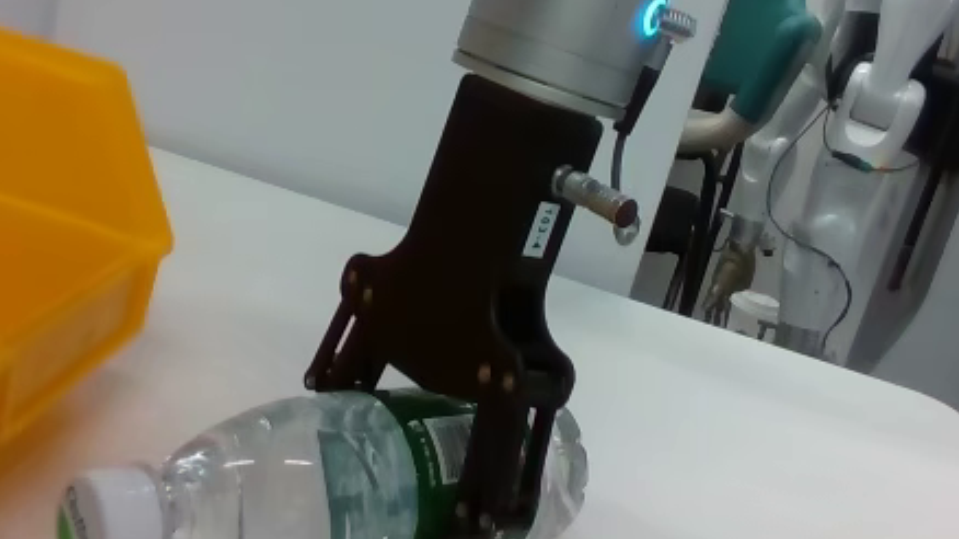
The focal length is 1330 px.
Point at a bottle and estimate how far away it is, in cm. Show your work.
Position in the image: (307, 498)
Edge pixels: (58, 532), (457, 477)
Size in the image = √((457 − 58)² + (532 − 477)²) = 403 px
Actual size ≈ 11.7 cm
Distance from the camera = focal length × actual size ÷ size in the image = 1330 × 11.7 ÷ 403 = 38.6 cm
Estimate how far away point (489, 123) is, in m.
0.399
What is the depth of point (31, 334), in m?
0.399
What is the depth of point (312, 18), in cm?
82.5
